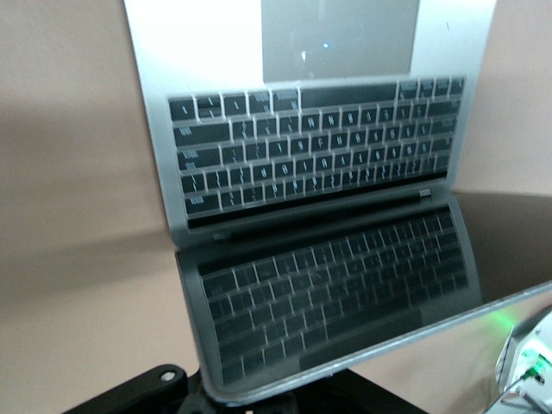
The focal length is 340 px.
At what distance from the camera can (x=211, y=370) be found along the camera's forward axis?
0.115 metres

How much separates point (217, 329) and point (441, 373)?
1.759 feet

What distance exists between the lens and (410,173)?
34.1 cm

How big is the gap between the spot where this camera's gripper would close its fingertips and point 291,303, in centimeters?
6.3

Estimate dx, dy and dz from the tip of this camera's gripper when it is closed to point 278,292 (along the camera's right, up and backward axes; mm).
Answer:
(10, 5, -70)

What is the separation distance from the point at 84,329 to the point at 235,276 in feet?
0.472

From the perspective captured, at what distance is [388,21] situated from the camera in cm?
26.5

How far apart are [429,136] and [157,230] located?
271mm

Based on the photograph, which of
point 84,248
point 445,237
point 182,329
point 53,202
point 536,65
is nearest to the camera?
point 53,202

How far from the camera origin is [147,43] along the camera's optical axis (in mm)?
209

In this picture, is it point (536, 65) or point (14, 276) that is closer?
point (14, 276)

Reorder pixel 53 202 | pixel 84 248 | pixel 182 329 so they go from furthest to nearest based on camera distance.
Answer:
pixel 182 329 > pixel 84 248 > pixel 53 202

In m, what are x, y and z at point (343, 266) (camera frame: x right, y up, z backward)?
(0.051, -0.044, -0.261)

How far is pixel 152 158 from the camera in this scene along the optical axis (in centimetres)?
24.2

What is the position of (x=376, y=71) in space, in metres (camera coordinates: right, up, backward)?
(0.082, 0.117, -0.279)

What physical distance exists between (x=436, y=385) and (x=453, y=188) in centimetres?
40.1

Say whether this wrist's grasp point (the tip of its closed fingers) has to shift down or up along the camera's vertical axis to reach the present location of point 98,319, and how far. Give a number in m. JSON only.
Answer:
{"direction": "down", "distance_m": 0.030}

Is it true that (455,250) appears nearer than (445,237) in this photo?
Yes

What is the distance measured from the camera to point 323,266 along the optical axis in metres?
0.262

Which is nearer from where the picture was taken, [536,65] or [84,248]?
[84,248]

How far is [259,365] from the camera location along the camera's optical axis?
0.117m

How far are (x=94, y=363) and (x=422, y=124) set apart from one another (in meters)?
0.376

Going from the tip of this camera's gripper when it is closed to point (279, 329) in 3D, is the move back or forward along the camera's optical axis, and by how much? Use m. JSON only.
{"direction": "forward", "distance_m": 0.036}

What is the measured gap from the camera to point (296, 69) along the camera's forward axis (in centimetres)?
25.3

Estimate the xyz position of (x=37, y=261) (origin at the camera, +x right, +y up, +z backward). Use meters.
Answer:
(-0.176, -0.037, -0.242)

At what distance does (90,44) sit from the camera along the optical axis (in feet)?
0.658

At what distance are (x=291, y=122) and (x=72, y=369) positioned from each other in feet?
0.935
